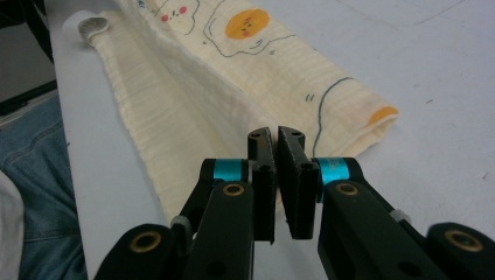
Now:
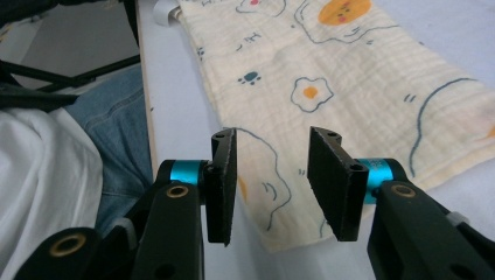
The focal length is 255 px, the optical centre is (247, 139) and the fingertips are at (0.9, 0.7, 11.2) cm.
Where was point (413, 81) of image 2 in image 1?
[311, 82]
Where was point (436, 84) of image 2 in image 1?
[328, 83]
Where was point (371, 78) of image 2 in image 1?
[278, 84]
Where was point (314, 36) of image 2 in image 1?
[224, 51]
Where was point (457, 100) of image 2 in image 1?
[345, 96]
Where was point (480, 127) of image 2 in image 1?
[362, 117]
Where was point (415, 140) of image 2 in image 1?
[316, 134]
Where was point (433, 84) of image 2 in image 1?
[327, 83]
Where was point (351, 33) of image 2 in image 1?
[256, 45]
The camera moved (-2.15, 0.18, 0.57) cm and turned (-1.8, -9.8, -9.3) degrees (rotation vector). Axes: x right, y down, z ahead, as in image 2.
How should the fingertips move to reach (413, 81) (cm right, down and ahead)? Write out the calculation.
In image 1: (311, 82)
Lens distortion: small
Without the rotation = (311, 82) rotated by (1.8, 9.8, 9.3) degrees = (370, 85)
Disparity in x = 370 - 413 = -43 px
Pixels from centre = 370 - 247 = 123 px
Depth = (focal length × move right - pixels from centre × move ahead) / disparity = (255 × (-2.15) - 123 × 0.57) / (-43) = (-548.25 - 70.11) / (-43) = -618.36 / (-43) = 14.4 cm
Right of the camera = (x - centre x) × depth / focal length = (413 - 247) × 14.4 / 255 = 9.4 cm
Down from the camera = (y - centre y) × depth / focal length = (81 - 139) × 14.4 / 255 = -3.3 cm
From the fingertips = (right, down, depth) - fingertips = (9.4, -3.3, 14.4) - (0.9, 0.7, 11.2) = (8.5, -4.0, 3.2) cm
Between the fingers? no
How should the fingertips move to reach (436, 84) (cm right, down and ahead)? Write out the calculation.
In image 1: (328, 83)
Lens distortion: small
Without the rotation = (328, 83) rotated by (1.8, 9.8, 9.3) degrees = (390, 89)
Disparity in x = 390 - 436 = -46 px
Pixels from centre = 390 - 247 = 143 px
Depth = (focal length × move right - pixels from centre × move ahead) / disparity = (255 × (-2.15) - 143 × 0.57) / (-46) = (-548.25 - 81.51) / (-46) = -629.76 / (-46) = 13.7 cm
Right of the camera ≈ 10.3 cm
Down from the camera ≈ -3.0 cm
From the fingertips = (right, down, depth) - fingertips = (10.3, -3.0, 13.7) - (0.9, 0.7, 11.2) = (9.4, -3.7, 2.5) cm
Between the fingers? no
